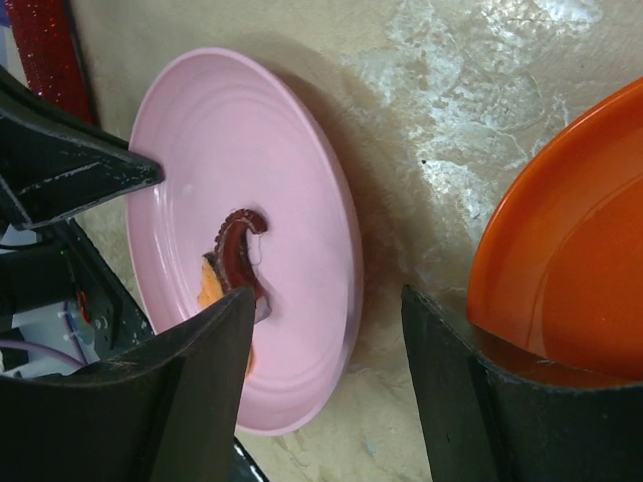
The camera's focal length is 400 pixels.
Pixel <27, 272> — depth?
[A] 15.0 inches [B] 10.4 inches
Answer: A
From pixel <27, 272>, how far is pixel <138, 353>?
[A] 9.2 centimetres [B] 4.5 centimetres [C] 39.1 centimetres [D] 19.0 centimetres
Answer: C
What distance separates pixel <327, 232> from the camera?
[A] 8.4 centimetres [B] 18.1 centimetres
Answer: B
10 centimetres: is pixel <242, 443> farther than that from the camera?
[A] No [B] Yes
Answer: B
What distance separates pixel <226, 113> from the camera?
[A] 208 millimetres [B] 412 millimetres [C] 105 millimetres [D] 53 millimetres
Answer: A
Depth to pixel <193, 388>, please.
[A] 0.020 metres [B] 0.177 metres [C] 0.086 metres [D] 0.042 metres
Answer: C
